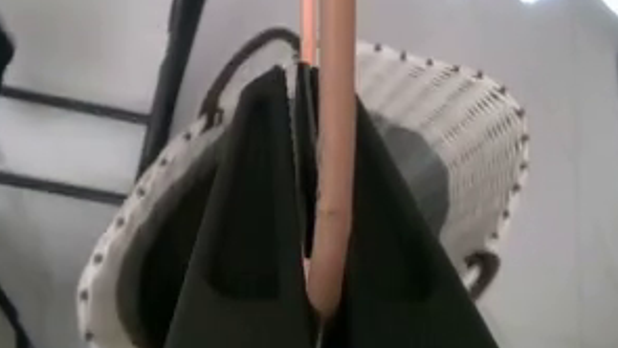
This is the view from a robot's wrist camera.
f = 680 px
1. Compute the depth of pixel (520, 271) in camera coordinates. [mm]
Somewhere near 1271 millimetres.
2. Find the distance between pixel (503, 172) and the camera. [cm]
Pixel (503, 172) sits about 80.6 centimetres away.
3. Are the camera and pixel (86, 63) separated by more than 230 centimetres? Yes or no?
no
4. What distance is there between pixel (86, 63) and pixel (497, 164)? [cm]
70.3 centimetres or so.
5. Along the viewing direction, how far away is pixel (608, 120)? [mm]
Pixel (608, 120) sits about 1413 millimetres away.
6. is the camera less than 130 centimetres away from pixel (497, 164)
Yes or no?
yes
